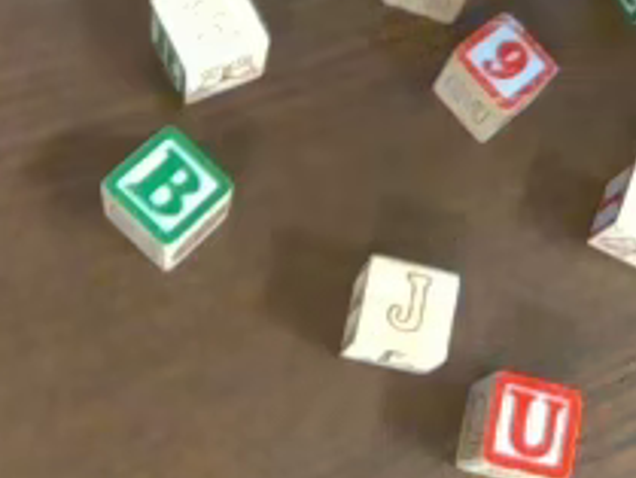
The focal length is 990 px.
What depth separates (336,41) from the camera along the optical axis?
37.9 centimetres

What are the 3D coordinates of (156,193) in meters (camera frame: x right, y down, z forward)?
(-0.049, -0.015, 0.320)

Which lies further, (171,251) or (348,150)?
(348,150)

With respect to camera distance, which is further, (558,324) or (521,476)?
(558,324)

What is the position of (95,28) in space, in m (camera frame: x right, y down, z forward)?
(-0.078, -0.076, 0.367)

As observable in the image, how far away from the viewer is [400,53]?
38.1 cm

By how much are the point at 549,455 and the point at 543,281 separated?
2.89 inches

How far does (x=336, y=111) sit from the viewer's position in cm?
37.1

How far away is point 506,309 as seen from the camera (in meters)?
0.36

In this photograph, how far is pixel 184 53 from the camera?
336 mm

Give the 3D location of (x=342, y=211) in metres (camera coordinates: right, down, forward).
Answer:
(0.010, -0.010, 0.360)

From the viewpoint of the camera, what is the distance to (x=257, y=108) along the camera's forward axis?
1.204ft

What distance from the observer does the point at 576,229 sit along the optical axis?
37.0cm

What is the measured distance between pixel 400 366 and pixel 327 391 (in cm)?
2.6

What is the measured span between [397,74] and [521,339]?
0.11 meters

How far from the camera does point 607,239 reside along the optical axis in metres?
0.36

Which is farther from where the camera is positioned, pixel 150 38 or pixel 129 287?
pixel 150 38

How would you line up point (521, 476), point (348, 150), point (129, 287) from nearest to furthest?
point (521, 476) → point (129, 287) → point (348, 150)

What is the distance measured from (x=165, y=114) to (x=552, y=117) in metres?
0.15

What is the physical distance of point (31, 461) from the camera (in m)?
0.32

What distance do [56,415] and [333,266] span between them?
0.333 ft

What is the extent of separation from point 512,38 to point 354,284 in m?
0.11

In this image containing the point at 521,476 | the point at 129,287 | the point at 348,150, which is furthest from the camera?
the point at 348,150
